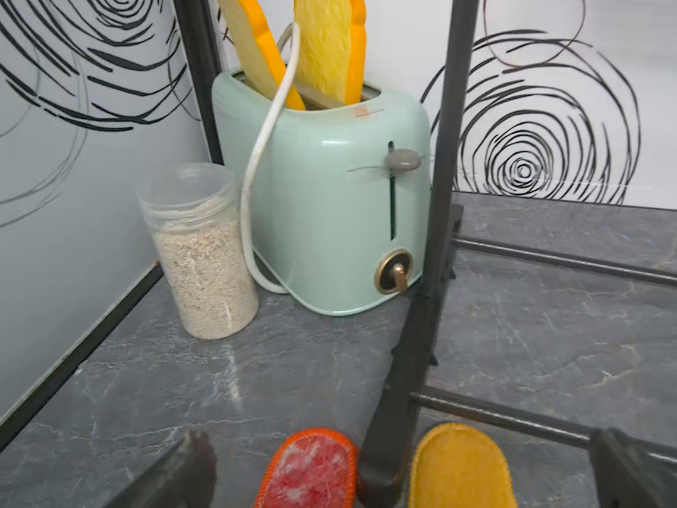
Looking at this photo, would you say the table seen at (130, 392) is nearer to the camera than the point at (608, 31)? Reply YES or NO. YES.
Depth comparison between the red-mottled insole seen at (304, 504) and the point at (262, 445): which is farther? The point at (262, 445), it's more distant.
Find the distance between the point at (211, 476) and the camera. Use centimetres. 10.5 cm.
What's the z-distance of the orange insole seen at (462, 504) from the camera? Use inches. Approximately 9.2 in.
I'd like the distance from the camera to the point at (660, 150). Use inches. Somewhere near 18.5 in.
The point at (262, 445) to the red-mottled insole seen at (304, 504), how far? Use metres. Somewhere around 0.051 m.
